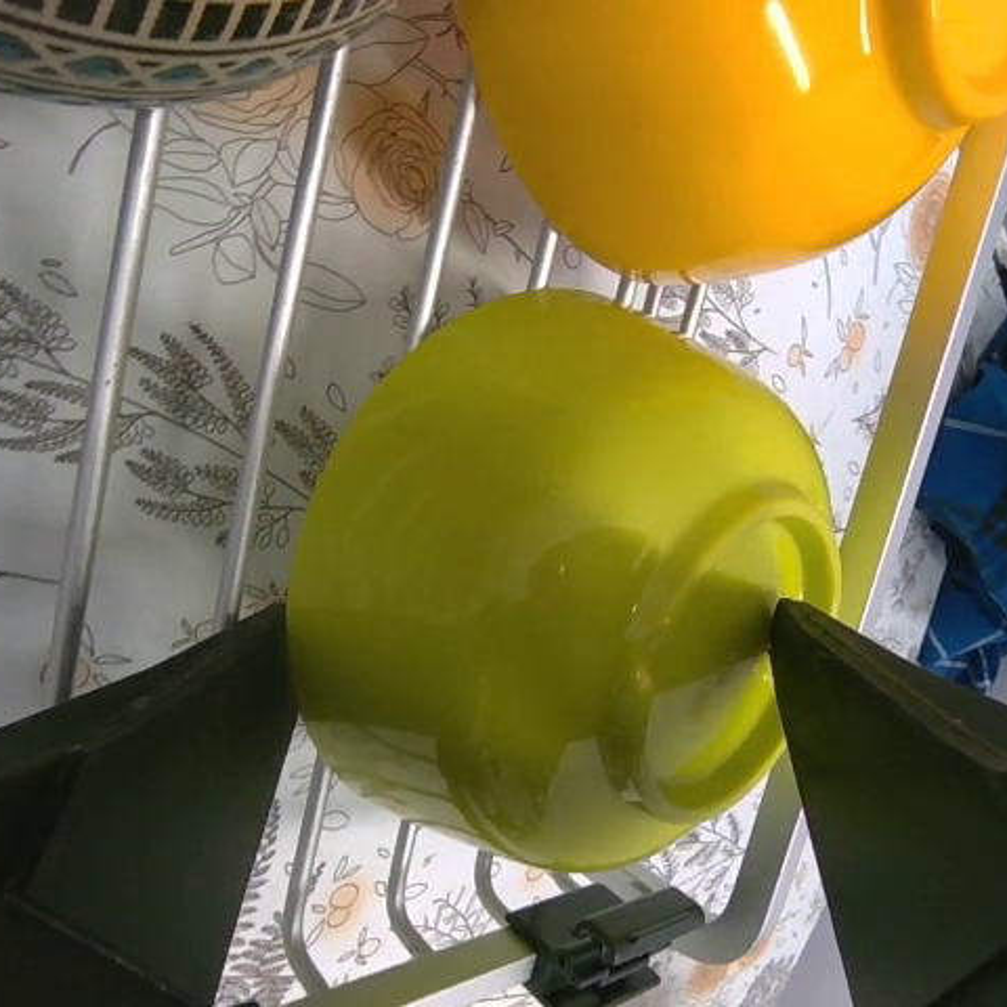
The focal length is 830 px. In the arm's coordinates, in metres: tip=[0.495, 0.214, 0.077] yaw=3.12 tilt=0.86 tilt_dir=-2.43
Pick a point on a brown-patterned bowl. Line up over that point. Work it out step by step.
Brown-patterned bowl: at (72, 51)
Where the gripper would land: (534, 618)
Offset right in the picture ≈ -0.063 m
Offset up in the picture ≈ 0.084 m
Picture right, in the arm's axes = (cos(yaw), sin(yaw)) = (cos(3.12), sin(3.12)) = (-1.000, 0.022)
Picture up, in the arm's axes = (-sin(yaw), cos(yaw)) = (-0.022, -1.000)
Move = offset right × picture right + offset up × picture up = -0.063 × (-1.000, 0.022) + 0.084 × (-0.022, -1.000) = (0.061, -0.085) m
New position = tip + move = (0.495, 0.214) + (0.061, -0.085) = (0.556, 0.129) m
Length of the move = √(0.061² + (-0.085)²) = 0.105 m
Already lined up (within 0.02 m)? 0.105 ≥ 0.02, so no
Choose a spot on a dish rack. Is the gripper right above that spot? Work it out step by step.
Dish rack: at (464, 974)
Where the gripper would land: (534, 618)
Offset right in the picture ≈ -0.019 m
Offset up in the picture ≈ -0.071 m
Picture right, in the arm's axes = (cos(yaw), sin(yaw)) = (cos(3.12), sin(3.12)) = (-1.000, 0.022)
Picture up, in the arm's axes = (-sin(yaw), cos(yaw)) = (-0.022, -1.000)
Move = offset right × picture right + offset up × picture up = -0.019 × (-1.000, 0.022) + (-0.071) × (-0.022, -1.000) = (0.021, 0.071) m
New position = tip + move = (0.495, 0.214) + (0.021, 0.071) = (0.516, 0.285) m
Length of the move = √(0.021² + 0.071²) = 0.074 m
Lined up (within 0.02 m)? 0.074 ≥ 0.02, so no
